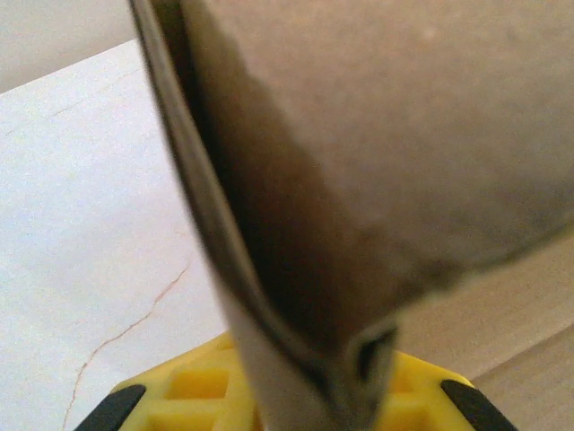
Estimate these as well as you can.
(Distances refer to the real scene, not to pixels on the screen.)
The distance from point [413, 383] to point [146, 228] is 197 millimeters.
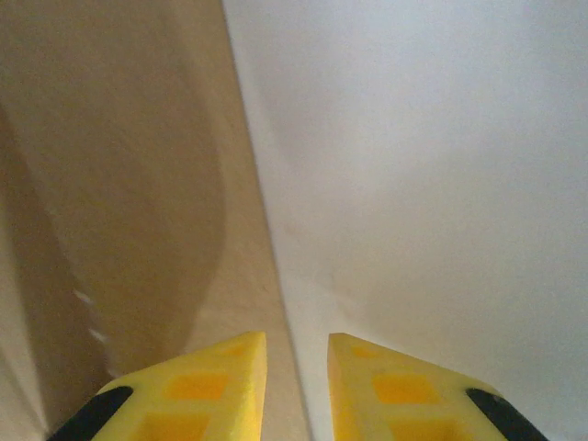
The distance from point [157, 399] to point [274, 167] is 60 millimeters.
